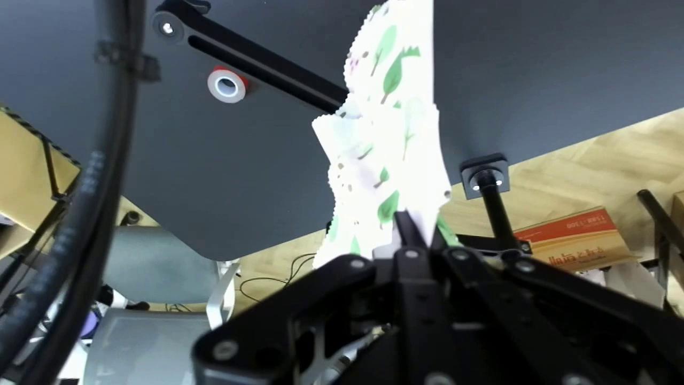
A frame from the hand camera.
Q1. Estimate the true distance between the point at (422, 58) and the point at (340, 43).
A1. 39.6 centimetres

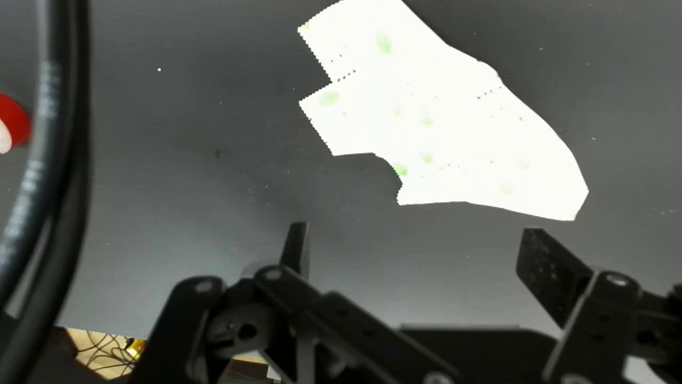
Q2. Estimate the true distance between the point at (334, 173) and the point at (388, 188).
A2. 5.2 centimetres

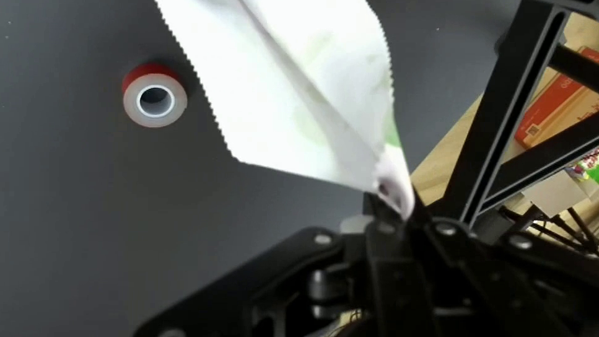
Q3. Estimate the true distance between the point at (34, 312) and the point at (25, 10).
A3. 34.1 centimetres

